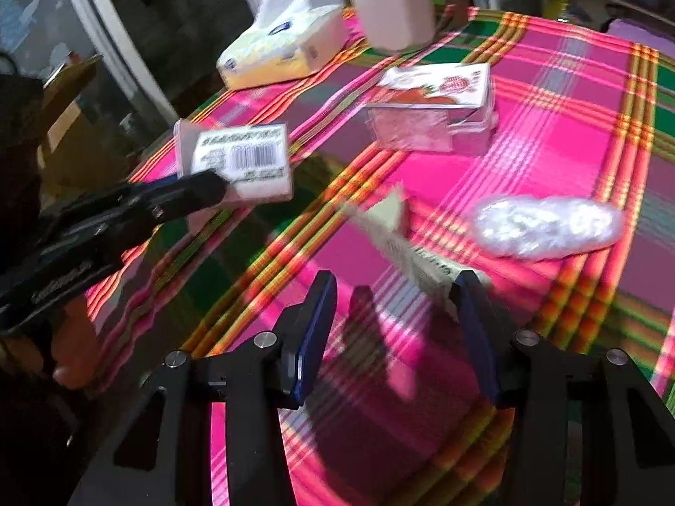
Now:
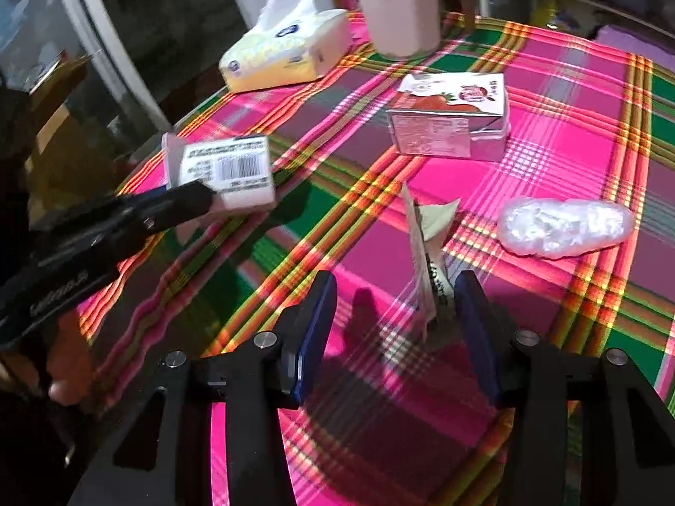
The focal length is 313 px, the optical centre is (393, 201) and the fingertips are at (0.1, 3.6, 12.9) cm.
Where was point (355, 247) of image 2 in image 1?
[328, 244]
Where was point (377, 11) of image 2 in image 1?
[367, 5]
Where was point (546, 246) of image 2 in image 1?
[522, 247]
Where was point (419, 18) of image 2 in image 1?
[410, 11]
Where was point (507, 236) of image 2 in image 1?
[479, 236]
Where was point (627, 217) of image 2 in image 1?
[617, 218]
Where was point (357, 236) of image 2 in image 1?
[330, 234]
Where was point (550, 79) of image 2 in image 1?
[546, 70]
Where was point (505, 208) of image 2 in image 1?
[477, 206]
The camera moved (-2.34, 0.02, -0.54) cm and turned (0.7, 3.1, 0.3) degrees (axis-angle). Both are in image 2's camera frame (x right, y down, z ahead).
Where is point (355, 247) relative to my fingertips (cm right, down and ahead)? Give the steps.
In image 1: (328, 244)
Lens distortion: small
Without the rotation = (328, 244) rotated by (-0.7, -3.1, -0.3) degrees = (310, 249)
Parallax in x = 310 - 355 = -45 px
Pixels from centre = 310 - 393 = -83 px
Depth = (focal length × move right - pixels from centre × move ahead) / parallax = (313 × (-2.34) - (-83) × (-0.54)) / (-45) = (-732.42 - 44.82) / (-45) = -777.24 / (-45) = 17.3 cm
Right of the camera = (x - centre x) × depth / focal length = (355 - 393) × 17.3 / 313 = -2.1 cm
Down from the camera = (y - centre y) × depth / focal length = (247 - 201) × 17.3 / 313 = 2.5 cm
Offset = (right, down, depth) - fingertips = (-2.1, 2.5, 17.3) - (0.1, 3.6, 12.9) = (-2.2, -1.1, 4.4) cm
Would the fingertips close on that exact spot? no
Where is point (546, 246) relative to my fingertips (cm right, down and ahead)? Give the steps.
In image 1: (522, 247)
Lens distortion: too large to triangulate
Estimated depth ≈ 13.3 cm
Right of the camera ≈ 7.2 cm
Down from the camera ≈ 2.1 cm
Offset = (right, down, depth) - fingertips = (7.2, 2.1, 13.3) - (0.1, 3.6, 12.9) = (7.1, -1.5, 0.4) cm
Would the fingertips close on that exact spot? no
